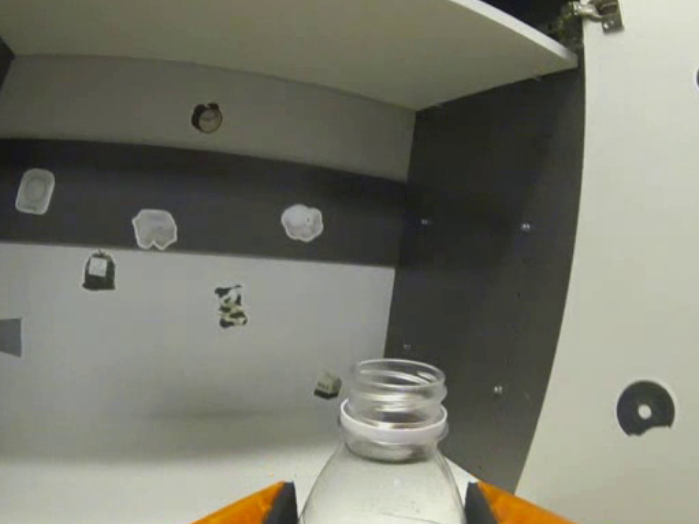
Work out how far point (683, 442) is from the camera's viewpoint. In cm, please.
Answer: ~17.1 cm
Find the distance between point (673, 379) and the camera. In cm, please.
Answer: ~19.1 cm
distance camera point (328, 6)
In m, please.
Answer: ~0.281 m
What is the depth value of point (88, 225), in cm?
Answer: ~37.6 cm
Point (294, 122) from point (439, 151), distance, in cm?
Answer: ~16.1 cm
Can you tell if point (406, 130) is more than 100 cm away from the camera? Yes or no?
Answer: No
